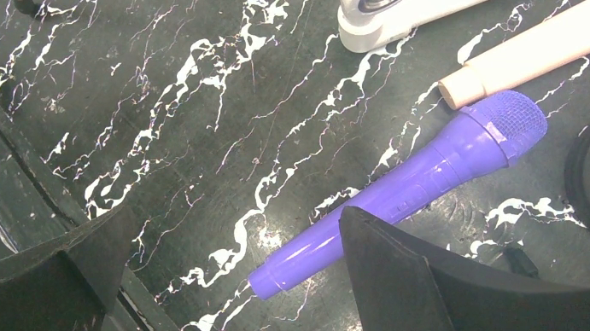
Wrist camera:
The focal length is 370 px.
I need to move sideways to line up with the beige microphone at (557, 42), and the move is 21.5 centimetres right.
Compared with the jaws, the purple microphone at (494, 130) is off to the right.
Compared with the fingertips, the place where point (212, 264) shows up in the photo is lower.
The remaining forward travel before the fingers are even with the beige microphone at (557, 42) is 13.5 centimetres.
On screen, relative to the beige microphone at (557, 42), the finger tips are lower.
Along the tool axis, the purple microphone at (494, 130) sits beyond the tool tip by 8.3 centimetres.
